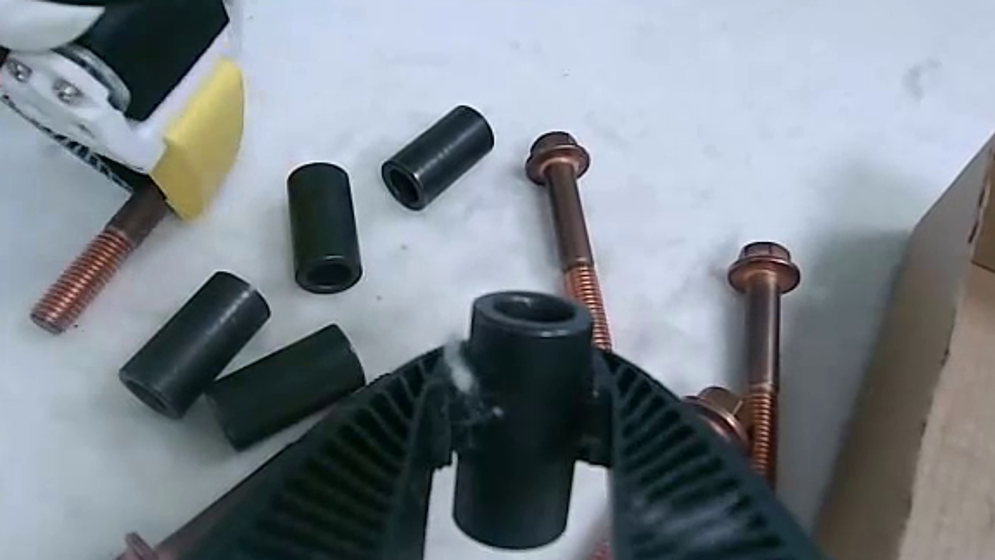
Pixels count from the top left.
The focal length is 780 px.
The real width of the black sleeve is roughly 2.2 centimetres.
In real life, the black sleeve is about 4.2 centimetres long.
